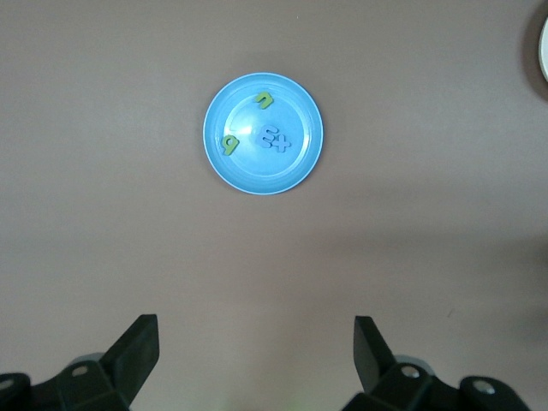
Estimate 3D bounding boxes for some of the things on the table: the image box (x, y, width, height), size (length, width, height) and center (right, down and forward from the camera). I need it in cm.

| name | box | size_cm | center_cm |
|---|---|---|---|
| blue plastic plate | [203, 73, 120, 122] | [19.5, 19.5, 2.0] | [-1.8, -11.9, 56.5] |

